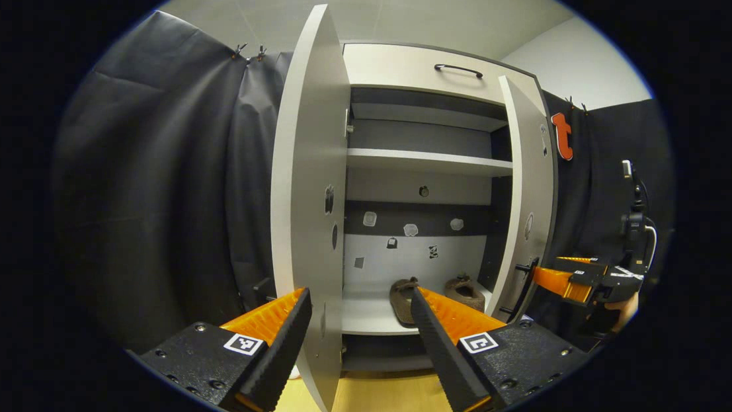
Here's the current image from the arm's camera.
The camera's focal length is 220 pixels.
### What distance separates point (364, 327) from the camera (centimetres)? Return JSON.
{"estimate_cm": 46.5}

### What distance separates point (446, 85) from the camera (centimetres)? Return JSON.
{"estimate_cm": 37.7}

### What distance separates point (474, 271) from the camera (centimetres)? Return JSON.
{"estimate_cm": 67.7}

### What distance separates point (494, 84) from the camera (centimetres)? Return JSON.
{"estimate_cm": 36.7}

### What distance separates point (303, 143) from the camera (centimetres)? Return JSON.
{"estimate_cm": 14.5}

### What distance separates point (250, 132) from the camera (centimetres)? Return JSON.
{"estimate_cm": 64.4}

